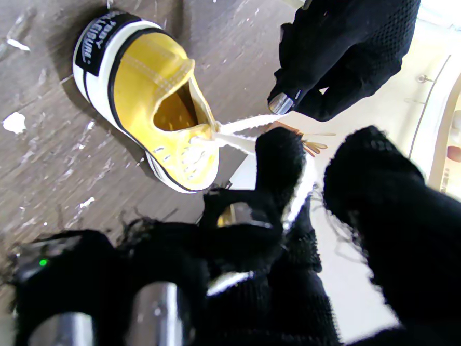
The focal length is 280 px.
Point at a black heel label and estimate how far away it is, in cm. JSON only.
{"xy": [105, 26], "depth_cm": 16.7}
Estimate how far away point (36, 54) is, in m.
0.153
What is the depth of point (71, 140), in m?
0.208
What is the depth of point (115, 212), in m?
0.316
